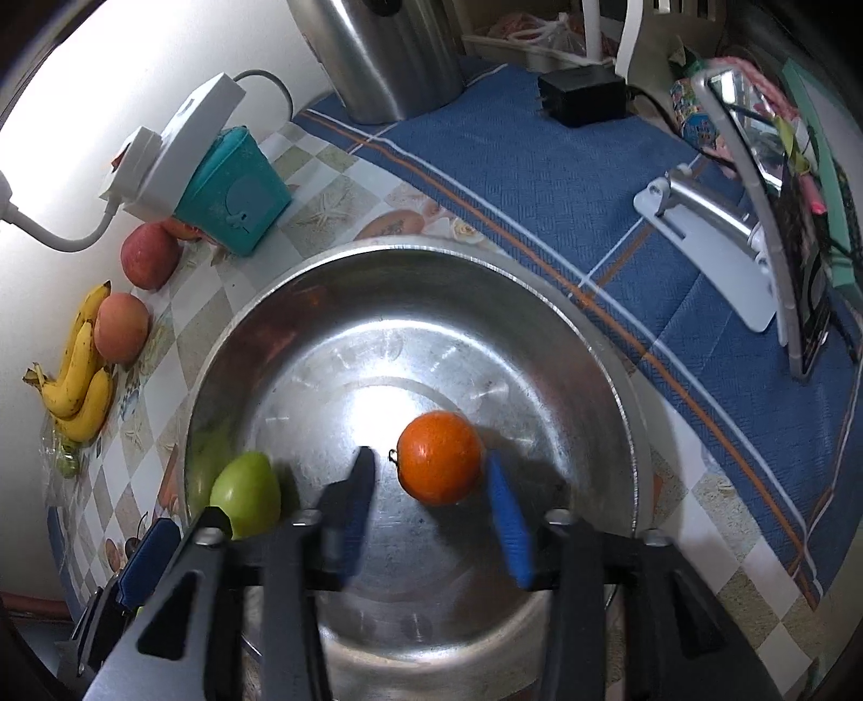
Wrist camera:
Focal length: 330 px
the orange at <438, 448> how wide
(Unit: cm) Answer in JSON.
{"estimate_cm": 3.1}

I'm trying to figure out if the orange at <438, 448> or the steel bowl at <376, 334> is closer to the camera. Which? Answer in JSON.
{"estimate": "orange"}

